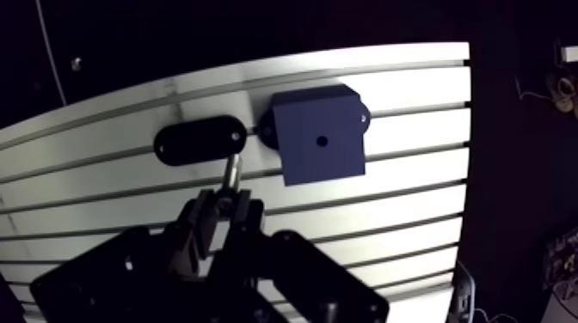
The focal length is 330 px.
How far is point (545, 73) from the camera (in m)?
1.245
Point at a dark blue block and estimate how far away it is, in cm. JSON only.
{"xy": [320, 124], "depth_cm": 27.5}
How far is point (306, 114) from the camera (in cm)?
27.2
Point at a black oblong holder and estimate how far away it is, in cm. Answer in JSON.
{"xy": [207, 139], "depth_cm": 33.8}
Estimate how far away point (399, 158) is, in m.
0.364
